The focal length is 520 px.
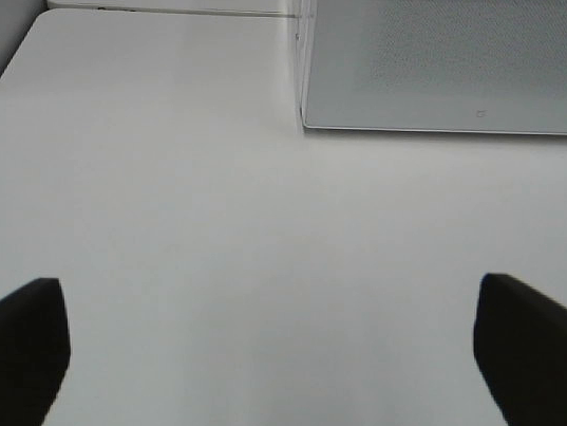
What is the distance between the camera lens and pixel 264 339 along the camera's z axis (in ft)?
1.274

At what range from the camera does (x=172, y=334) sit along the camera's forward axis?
1.277 ft

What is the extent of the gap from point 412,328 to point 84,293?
0.251m

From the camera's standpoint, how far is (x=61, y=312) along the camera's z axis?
117 mm

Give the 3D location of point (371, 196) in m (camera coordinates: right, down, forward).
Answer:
(0.080, -0.016, 0.477)

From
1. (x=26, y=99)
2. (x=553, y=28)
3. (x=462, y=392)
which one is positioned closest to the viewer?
(x=462, y=392)

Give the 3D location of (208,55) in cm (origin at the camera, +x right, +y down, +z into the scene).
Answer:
(-9.0, -18.9, 61.5)

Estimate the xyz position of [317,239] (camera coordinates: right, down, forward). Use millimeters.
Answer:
(29, 22, 446)

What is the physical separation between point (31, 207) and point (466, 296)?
0.375 m

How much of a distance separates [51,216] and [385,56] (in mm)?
324

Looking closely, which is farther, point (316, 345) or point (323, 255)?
point (323, 255)

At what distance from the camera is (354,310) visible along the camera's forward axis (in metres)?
0.405

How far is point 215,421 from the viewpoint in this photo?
35.2 cm

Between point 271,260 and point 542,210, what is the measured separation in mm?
246

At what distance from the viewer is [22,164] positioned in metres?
0.495

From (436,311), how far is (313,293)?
94mm

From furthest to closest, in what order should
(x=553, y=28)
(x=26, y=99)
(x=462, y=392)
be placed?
(x=26, y=99) → (x=553, y=28) → (x=462, y=392)

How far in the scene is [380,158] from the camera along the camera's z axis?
509mm

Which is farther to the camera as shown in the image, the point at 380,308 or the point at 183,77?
the point at 183,77

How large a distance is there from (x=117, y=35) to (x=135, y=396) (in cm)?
45.6

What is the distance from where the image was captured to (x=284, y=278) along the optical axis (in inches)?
16.58

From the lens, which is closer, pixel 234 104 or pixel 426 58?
pixel 426 58

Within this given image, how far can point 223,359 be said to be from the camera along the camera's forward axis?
0.378 meters
